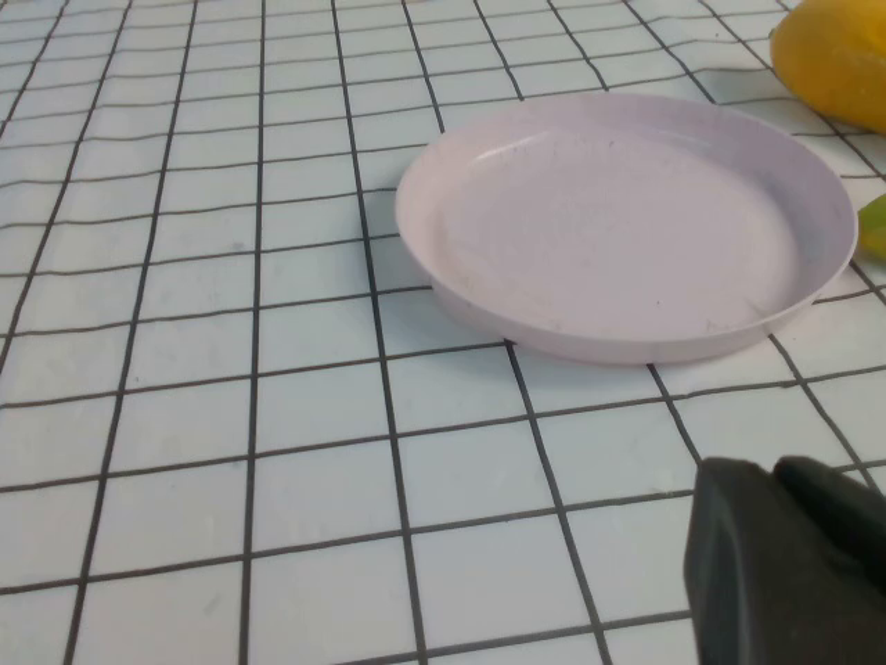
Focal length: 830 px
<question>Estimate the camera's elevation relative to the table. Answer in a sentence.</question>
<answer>The camera is at 8.3 inches.</answer>
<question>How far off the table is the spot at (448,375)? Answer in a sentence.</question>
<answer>It's 0.0 inches up.</answer>
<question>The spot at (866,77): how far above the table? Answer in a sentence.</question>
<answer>It's 1.3 inches up.</answer>
